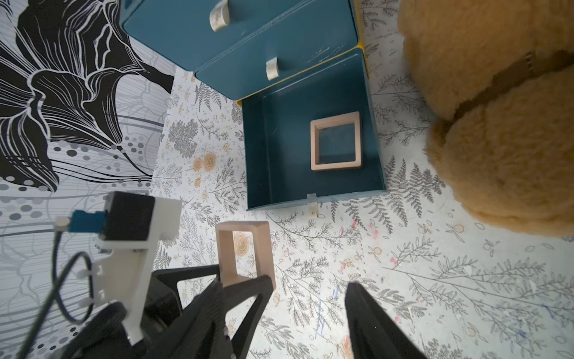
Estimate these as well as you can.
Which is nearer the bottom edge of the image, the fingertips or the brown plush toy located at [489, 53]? The fingertips.
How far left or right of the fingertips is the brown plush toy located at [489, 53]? Right: 0.146 metres.
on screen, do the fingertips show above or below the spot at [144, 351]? Above.
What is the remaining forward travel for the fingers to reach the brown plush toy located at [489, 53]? About 0.105 metres.
